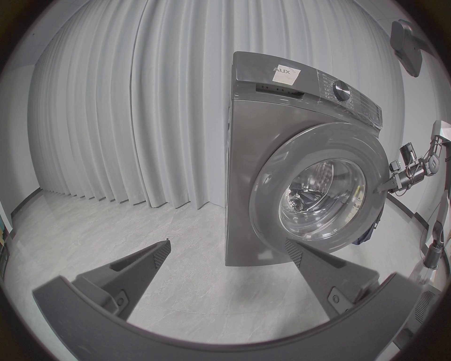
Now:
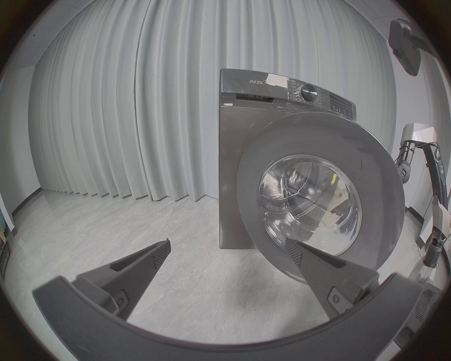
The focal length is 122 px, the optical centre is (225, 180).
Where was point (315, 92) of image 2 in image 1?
[348, 91]
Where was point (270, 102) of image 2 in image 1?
[298, 98]
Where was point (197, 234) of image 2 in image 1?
[200, 247]
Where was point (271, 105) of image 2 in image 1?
[299, 102]
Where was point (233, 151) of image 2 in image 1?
[248, 160]
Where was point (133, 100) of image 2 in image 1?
[129, 97]
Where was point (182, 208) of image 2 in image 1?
[183, 216]
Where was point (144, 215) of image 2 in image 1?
[142, 223]
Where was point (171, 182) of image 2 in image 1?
[171, 188]
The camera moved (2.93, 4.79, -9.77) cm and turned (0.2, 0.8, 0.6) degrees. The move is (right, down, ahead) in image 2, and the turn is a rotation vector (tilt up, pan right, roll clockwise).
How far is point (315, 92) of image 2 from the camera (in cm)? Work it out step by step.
In image 1: (348, 91)
Lens distortion: too large to triangulate
Estimated depth: about 29.8 cm
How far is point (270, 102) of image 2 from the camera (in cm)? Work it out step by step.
In image 1: (298, 98)
Lens distortion: too large to triangulate
Estimated depth: about 33.4 cm
